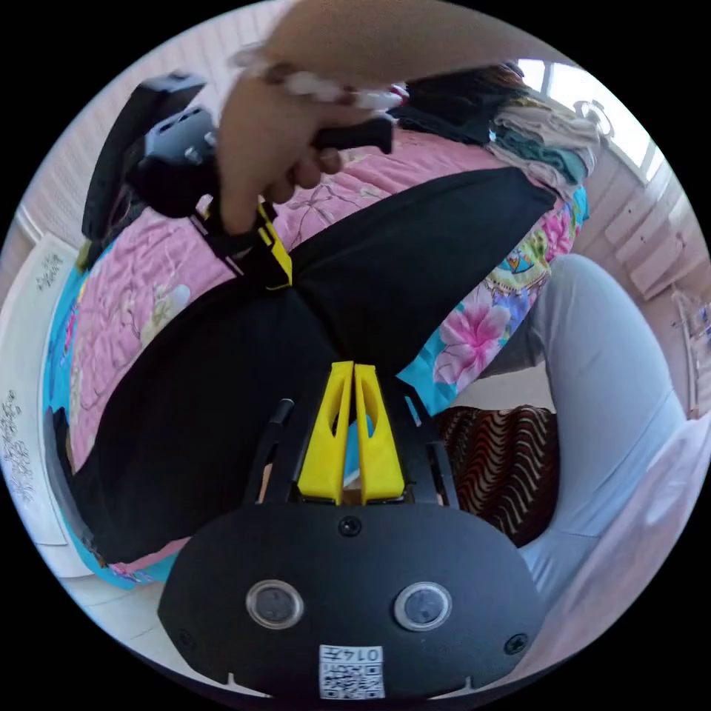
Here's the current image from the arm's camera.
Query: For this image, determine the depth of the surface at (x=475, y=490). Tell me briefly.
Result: Roughly 27.4 centimetres from the viewpoint.
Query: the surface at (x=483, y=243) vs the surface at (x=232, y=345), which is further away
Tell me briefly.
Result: Farther: the surface at (x=483, y=243)
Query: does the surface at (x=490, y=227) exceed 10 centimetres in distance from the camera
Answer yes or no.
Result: yes
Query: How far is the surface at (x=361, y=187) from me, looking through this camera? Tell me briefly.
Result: About 27.1 centimetres.
